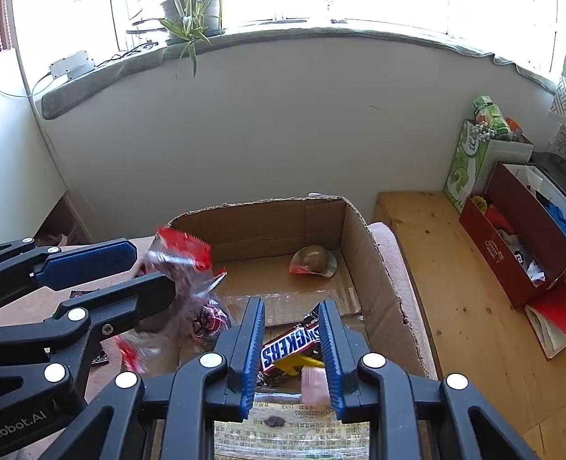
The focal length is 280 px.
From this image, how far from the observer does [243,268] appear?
0.266 meters

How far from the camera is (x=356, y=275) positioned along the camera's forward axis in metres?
0.229

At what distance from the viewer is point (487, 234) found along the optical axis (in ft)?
1.742

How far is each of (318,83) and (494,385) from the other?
27.80 inches

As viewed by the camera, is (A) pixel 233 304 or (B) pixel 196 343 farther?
(A) pixel 233 304

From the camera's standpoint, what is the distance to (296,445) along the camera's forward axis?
0.120m

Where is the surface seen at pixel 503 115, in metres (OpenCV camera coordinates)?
(0.610, -0.326, 0.549)

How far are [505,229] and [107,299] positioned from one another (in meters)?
0.726

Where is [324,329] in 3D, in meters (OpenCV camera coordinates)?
(0.016, 0.038, 0.102)

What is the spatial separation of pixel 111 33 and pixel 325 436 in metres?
1.546

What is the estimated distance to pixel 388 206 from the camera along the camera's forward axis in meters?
0.707

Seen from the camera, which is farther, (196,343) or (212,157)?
(212,157)

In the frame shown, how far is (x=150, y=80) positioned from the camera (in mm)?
514

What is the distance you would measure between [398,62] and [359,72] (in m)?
0.095

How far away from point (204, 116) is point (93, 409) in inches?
24.91

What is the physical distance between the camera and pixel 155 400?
0.204 feet

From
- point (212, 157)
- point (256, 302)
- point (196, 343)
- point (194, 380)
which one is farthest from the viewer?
point (212, 157)

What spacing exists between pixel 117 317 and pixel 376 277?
166 millimetres

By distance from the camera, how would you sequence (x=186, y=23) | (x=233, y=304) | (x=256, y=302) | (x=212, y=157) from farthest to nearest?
(x=212, y=157), (x=186, y=23), (x=233, y=304), (x=256, y=302)

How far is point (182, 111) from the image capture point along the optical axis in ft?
1.883

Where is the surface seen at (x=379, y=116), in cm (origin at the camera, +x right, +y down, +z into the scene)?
(22.8, -27.0, 59.9)

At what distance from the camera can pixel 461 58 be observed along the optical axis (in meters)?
0.470

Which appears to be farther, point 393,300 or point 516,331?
point 516,331
